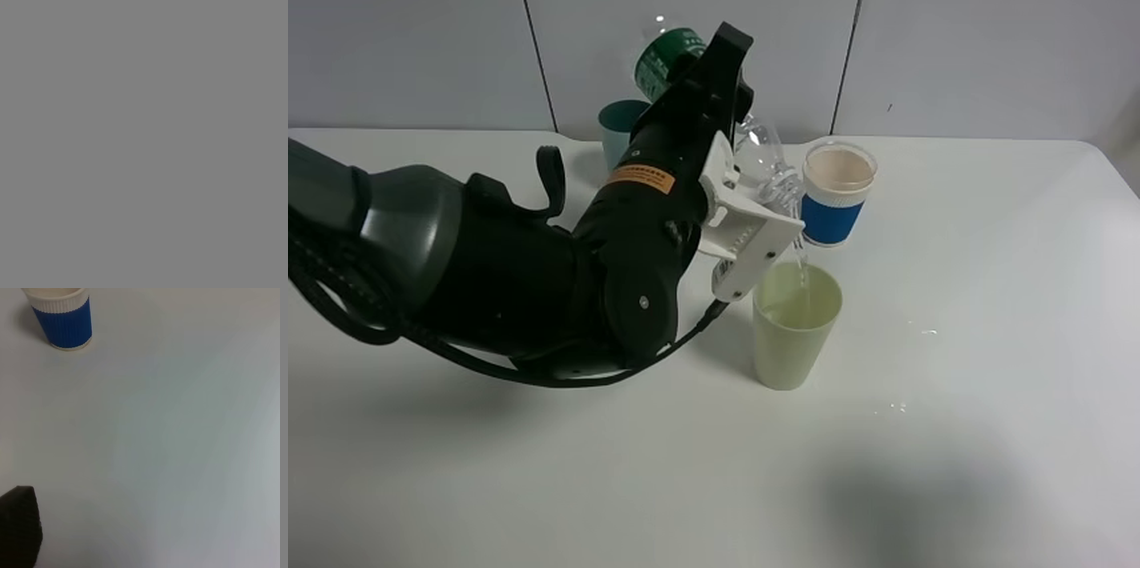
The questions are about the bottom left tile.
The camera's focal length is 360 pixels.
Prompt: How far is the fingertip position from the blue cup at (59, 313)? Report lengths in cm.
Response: Roughly 36.5 cm

